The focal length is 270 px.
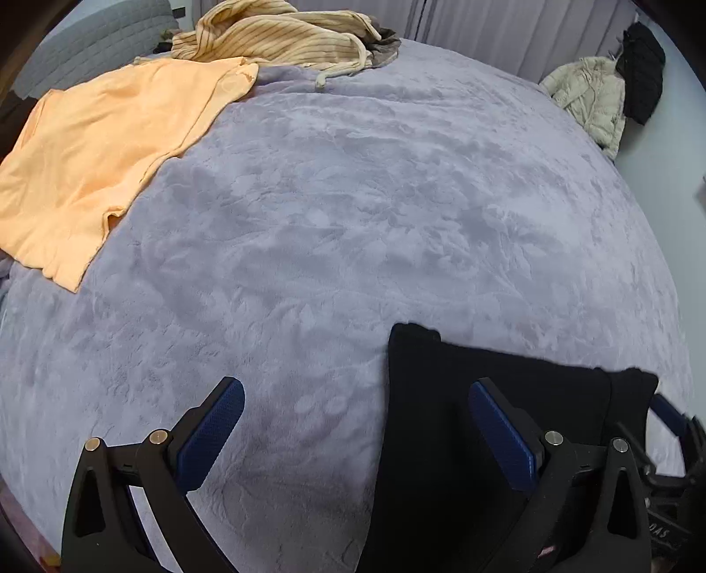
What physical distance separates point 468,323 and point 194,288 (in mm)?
260

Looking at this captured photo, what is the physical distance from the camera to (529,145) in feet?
1.353

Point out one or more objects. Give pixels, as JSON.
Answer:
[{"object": "crumpled tan striped garment", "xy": [274, 39]}]

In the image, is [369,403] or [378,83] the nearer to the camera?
[369,403]

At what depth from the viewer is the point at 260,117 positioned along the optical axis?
1.136 ft

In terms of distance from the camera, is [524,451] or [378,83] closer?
[524,451]

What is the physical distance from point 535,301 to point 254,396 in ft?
0.946

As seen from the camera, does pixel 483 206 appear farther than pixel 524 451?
Yes

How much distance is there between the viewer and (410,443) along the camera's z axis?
0.545 ft

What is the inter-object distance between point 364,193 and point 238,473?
296 mm

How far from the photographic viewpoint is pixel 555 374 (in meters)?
0.190

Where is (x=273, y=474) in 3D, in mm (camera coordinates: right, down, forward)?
(-56, 120, 156)

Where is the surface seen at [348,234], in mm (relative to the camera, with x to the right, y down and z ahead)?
(-5, -66, 266)

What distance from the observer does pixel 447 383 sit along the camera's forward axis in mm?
190

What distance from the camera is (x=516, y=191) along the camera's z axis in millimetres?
323

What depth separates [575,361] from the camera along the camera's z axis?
0.221 meters

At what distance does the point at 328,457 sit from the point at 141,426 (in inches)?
6.64

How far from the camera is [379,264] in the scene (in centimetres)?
25.5
